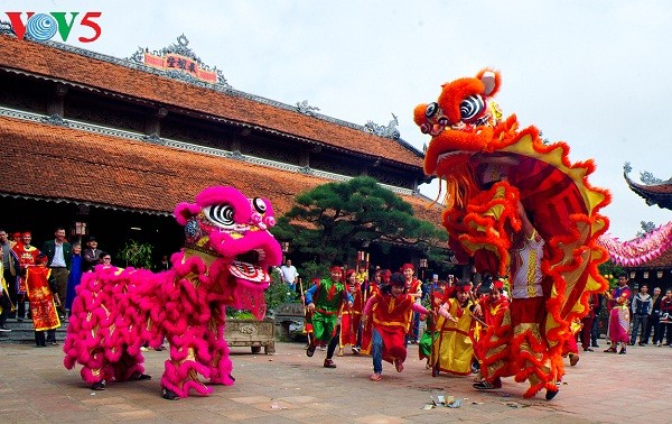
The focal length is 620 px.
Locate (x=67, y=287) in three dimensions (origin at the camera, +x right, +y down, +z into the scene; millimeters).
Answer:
(-4716, 1329, 10930)

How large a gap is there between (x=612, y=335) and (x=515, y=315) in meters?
7.69

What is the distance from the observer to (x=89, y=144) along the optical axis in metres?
15.6

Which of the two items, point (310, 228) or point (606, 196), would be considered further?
point (310, 228)

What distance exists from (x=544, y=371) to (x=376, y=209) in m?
9.38

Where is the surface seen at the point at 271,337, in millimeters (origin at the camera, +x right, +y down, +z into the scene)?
(-1061, 2057, 10242)

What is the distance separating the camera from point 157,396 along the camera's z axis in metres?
5.95

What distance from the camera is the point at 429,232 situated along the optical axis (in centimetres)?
1611

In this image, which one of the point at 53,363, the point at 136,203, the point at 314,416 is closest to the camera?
the point at 314,416

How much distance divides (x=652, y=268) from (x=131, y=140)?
17.1 metres

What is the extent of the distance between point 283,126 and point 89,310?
47.2ft

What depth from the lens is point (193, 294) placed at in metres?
6.04

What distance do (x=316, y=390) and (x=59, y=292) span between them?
6101 millimetres

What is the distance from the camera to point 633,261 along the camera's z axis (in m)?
9.68

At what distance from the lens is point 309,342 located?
10.4 metres

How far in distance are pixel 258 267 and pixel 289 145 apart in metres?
14.3

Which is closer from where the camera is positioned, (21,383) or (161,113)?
(21,383)

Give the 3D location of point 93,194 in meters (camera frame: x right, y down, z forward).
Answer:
(-5.16, -0.37, 13.24)

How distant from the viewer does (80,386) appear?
6.27m

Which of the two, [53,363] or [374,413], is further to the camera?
[53,363]

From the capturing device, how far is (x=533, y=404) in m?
6.16

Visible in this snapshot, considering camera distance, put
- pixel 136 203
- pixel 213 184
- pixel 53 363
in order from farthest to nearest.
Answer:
pixel 213 184 > pixel 136 203 > pixel 53 363

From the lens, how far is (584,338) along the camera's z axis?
1363 cm
